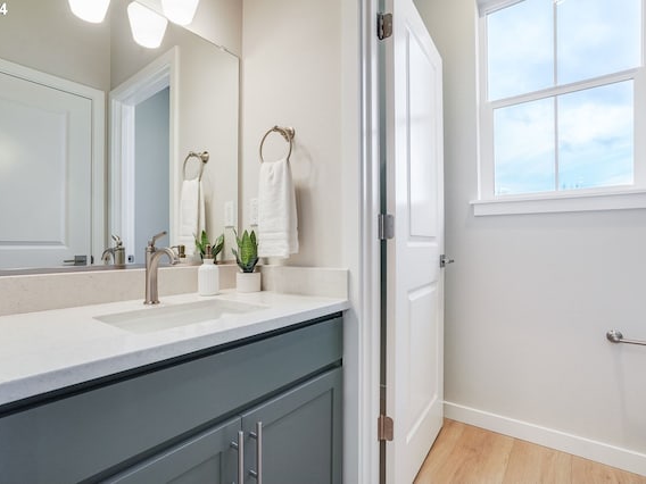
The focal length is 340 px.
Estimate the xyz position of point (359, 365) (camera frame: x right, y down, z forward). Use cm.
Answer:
(12, 41, 113)

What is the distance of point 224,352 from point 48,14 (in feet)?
3.65

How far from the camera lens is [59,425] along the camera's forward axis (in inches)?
19.9

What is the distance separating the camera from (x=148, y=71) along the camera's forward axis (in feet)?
4.10

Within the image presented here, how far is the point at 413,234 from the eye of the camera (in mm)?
1375

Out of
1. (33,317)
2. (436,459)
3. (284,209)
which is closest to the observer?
(33,317)

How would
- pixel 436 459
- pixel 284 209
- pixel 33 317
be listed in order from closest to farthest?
1. pixel 33 317
2. pixel 284 209
3. pixel 436 459

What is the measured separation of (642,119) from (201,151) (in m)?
1.88

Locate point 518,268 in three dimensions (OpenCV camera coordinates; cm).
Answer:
(98, 13, 174)

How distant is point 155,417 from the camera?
2.04 ft

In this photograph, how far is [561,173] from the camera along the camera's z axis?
168cm

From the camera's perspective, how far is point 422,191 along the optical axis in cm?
148

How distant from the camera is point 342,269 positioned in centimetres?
118

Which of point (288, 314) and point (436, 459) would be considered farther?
point (436, 459)

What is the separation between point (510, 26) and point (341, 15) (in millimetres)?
1190

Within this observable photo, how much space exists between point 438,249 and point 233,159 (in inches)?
42.0

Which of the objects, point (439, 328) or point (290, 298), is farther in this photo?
point (439, 328)

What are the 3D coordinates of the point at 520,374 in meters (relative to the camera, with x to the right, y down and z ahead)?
(0.98, 0.66, 1.73)

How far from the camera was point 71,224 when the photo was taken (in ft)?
3.37

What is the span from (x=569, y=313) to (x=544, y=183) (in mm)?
634

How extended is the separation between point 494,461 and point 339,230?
129 cm

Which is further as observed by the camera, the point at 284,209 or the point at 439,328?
the point at 439,328

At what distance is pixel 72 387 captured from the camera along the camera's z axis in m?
0.53
